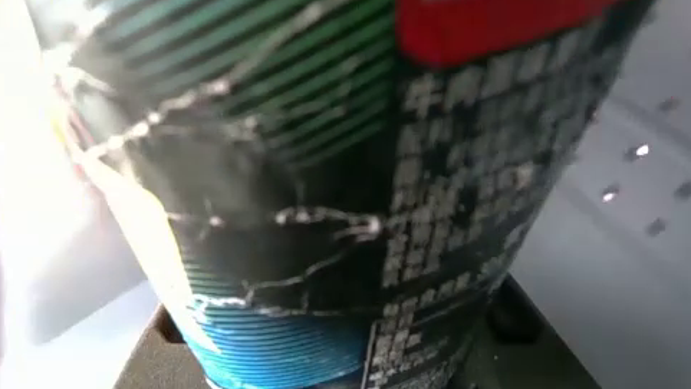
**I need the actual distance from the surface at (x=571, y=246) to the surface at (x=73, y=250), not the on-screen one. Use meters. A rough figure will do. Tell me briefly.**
The real-world distance between the surface at (x=571, y=246) and the surface at (x=73, y=250) is approximately 0.25 meters.

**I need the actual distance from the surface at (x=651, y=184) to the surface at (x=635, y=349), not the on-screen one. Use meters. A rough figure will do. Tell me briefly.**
The real-world distance between the surface at (x=651, y=184) and the surface at (x=635, y=349) is approximately 0.07 meters.

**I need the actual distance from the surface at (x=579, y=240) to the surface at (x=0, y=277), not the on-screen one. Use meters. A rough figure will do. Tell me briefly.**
The real-world distance between the surface at (x=579, y=240) and the surface at (x=0, y=277) is approximately 0.29 meters.

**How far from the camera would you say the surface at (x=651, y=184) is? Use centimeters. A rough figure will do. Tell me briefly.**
In this image, the depth of the surface at (x=651, y=184) is roughly 22 centimeters.

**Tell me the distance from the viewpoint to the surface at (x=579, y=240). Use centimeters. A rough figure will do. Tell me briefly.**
The camera is separated from the surface at (x=579, y=240) by 24 centimeters.

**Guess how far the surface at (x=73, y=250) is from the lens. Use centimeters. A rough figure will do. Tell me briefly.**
The distance between the lens and the surface at (x=73, y=250) is 24 centimeters.

